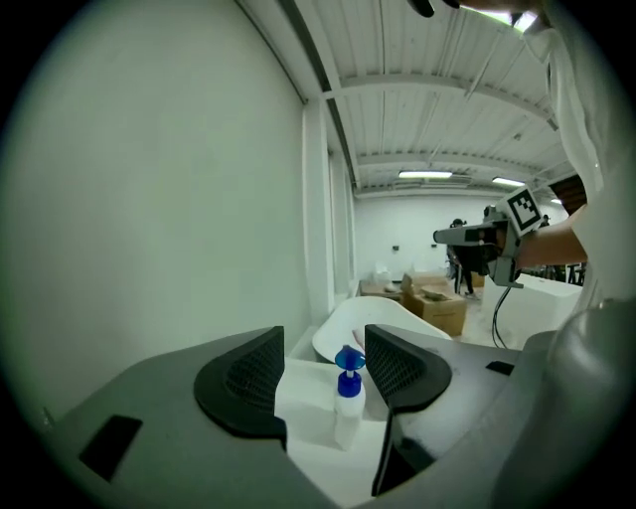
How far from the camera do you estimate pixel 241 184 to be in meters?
0.531

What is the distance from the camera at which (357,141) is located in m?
2.181

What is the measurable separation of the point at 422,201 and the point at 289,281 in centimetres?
449.4

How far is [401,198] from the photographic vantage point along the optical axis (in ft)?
12.533

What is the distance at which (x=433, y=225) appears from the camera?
3.625 meters

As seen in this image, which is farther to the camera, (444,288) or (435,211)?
(435,211)

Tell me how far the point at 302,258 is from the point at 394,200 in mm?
3914

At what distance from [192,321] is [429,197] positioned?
5128 millimetres

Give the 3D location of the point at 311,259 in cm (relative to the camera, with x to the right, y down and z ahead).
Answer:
(-6.3, 4.3, 116.5)

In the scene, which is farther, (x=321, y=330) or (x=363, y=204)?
(x=363, y=204)

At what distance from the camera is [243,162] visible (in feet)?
1.739

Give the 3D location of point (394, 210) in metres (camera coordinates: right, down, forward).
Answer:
(2.108, -1.255, 3.908)

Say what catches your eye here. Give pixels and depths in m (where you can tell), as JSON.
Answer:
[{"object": "white bathtub", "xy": [407, 316], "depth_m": 1.053}, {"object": "plain pale green wall", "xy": [149, 198]}, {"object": "long lamp", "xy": [424, 175], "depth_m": 2.557}]

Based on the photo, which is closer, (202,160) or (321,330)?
(202,160)

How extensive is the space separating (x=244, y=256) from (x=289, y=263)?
1.239ft

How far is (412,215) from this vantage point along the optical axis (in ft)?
12.368

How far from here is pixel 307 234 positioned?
1.162 m

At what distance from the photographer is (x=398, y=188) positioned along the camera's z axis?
353.6 cm
